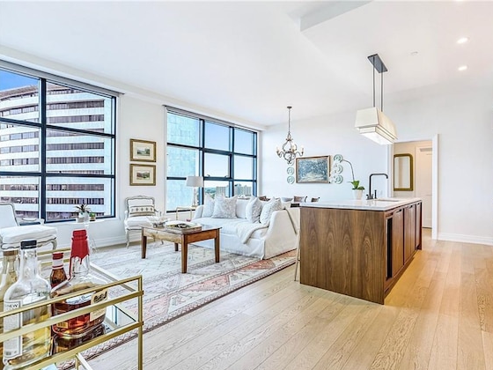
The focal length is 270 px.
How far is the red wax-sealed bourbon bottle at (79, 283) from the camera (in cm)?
88.5
